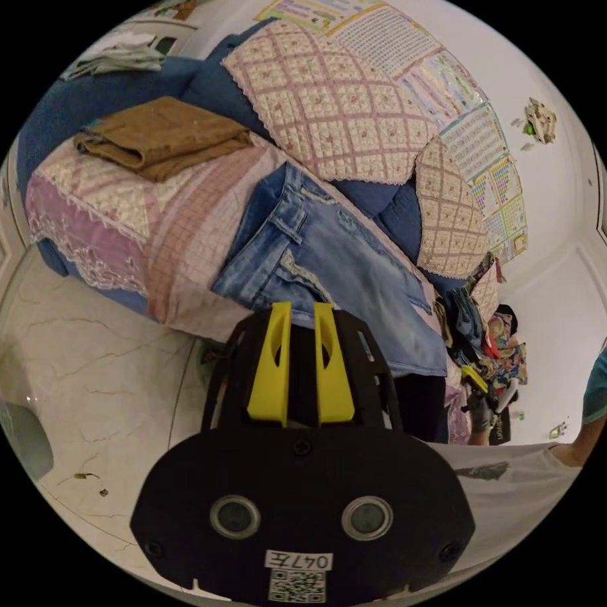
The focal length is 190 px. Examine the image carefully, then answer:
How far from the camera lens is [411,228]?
1.035 metres

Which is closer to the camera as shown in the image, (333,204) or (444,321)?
(333,204)

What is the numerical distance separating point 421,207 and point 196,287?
127.3cm

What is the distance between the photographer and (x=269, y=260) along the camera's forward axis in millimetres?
355

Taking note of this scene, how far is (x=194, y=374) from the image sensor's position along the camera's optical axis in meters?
0.764

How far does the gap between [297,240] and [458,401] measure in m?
1.916

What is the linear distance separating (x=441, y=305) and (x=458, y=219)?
2.151 ft

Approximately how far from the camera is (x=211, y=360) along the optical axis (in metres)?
0.810

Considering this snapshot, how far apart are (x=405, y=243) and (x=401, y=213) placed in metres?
0.219

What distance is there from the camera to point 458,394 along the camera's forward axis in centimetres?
121.5

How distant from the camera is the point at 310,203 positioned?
586 millimetres

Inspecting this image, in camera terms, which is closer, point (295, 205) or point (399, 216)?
point (295, 205)

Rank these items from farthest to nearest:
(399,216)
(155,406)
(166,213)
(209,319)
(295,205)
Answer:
(399,216), (155,406), (295,205), (209,319), (166,213)

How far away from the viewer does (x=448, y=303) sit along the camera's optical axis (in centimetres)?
119.0

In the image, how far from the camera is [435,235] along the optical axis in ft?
3.437

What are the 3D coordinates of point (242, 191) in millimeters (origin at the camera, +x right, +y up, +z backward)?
(-158, 290, -417)

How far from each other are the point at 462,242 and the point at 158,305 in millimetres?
1821

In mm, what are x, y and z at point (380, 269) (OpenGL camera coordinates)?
(323, 144, -741)

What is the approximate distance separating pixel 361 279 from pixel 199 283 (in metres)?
0.441

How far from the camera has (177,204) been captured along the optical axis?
0.993 ft

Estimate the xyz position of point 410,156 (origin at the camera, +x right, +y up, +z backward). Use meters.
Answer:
(0.609, 0.836, -0.759)

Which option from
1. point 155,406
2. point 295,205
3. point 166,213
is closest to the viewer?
point 166,213

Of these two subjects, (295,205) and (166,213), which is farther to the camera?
(295,205)
